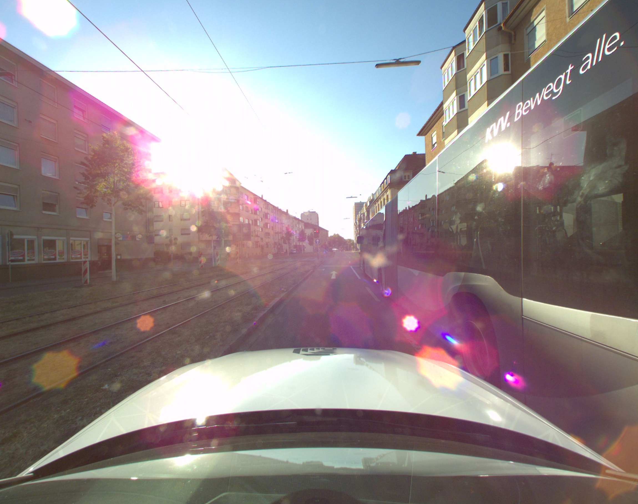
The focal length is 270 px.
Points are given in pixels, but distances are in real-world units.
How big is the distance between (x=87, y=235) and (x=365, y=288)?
2448 cm

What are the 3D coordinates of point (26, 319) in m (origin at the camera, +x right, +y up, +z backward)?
(-6.96, -1.59, -6.24)

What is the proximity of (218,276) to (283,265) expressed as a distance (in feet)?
31.8

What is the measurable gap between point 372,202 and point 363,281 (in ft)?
182

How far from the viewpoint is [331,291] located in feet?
31.2

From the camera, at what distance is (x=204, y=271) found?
1909cm

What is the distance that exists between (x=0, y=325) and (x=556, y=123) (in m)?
9.60

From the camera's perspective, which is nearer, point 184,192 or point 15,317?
point 15,317

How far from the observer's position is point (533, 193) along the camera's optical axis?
1.93 meters

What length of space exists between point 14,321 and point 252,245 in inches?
2366

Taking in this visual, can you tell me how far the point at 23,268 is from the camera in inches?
686

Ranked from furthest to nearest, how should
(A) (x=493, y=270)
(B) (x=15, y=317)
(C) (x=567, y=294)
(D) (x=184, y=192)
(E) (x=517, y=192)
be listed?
1. (D) (x=184, y=192)
2. (B) (x=15, y=317)
3. (A) (x=493, y=270)
4. (E) (x=517, y=192)
5. (C) (x=567, y=294)

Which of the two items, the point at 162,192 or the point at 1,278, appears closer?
the point at 1,278

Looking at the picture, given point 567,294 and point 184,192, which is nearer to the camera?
point 567,294

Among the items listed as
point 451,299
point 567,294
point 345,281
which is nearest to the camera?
point 567,294

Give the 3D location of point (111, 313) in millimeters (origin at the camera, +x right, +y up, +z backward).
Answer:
(-5216, -1527, -6665)

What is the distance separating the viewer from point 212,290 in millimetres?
10100

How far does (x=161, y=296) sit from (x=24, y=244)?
16.7m

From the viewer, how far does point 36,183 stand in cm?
1815

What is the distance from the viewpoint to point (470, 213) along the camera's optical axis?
6591mm

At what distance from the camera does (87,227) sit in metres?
22.0

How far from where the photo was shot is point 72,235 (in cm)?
2078

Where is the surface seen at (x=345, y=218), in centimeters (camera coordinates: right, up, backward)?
(609, 774, -6261)
